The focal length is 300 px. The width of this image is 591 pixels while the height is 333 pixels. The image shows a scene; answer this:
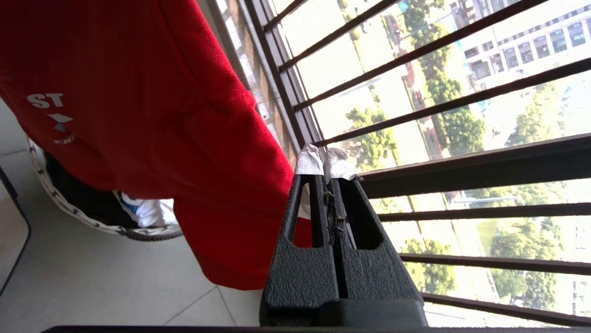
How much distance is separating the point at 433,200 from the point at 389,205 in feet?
0.480

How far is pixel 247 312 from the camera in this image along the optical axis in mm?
1006

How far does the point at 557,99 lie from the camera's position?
58.3cm

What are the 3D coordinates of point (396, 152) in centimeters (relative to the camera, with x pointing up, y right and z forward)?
(3.9, 28.3, 86.2)

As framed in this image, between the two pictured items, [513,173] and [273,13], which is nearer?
[513,173]

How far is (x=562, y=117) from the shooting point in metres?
0.590

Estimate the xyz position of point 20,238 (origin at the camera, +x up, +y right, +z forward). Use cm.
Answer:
(-13.2, -50.5, 52.8)

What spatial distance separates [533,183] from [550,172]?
0.045 metres

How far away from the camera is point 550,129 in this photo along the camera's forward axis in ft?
2.003

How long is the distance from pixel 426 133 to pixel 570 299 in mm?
504

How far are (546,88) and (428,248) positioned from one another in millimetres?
510

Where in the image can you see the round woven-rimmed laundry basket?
(93, 222)

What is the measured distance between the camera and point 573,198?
605 mm

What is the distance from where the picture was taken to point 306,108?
949 mm

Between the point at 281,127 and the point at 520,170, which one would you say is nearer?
the point at 520,170

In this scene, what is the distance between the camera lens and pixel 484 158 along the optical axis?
2.207ft

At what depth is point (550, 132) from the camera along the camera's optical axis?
2.013ft

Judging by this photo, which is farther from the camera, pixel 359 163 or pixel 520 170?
pixel 359 163
